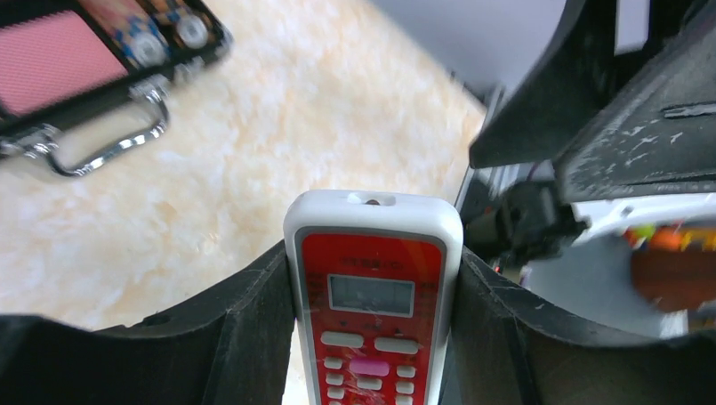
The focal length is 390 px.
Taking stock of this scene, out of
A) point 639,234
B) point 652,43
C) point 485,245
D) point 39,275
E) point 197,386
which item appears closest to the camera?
point 197,386

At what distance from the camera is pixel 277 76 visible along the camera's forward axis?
1.476ft

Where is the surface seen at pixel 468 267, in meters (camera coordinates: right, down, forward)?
(0.035, 0.020, 0.120)

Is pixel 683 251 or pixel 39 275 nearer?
pixel 39 275

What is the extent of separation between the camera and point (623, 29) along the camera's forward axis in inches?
6.66

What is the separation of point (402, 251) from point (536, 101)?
0.398ft

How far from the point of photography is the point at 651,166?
103 millimetres

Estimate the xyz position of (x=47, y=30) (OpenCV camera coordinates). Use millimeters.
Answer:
(-256, -142, 323)

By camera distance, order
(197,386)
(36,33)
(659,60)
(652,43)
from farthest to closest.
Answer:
1. (36,33)
2. (652,43)
3. (659,60)
4. (197,386)

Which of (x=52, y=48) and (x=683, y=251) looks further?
(x=683, y=251)

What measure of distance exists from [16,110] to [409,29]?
1.648 feet

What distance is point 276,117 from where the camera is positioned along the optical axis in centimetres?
43.1

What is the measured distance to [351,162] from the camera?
46.4 cm

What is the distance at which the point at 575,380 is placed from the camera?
5.8cm

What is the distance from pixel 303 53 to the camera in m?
0.48

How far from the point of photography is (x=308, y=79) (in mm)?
470

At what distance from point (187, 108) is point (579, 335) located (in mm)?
396

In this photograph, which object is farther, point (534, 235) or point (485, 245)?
point (485, 245)

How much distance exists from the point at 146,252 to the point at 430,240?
1.005 feet

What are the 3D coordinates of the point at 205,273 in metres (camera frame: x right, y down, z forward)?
(-0.135, 0.063, 0.345)

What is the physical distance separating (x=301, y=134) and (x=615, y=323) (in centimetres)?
60.0

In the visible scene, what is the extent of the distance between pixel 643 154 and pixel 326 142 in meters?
0.38

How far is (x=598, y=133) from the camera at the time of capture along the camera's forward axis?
0.338ft
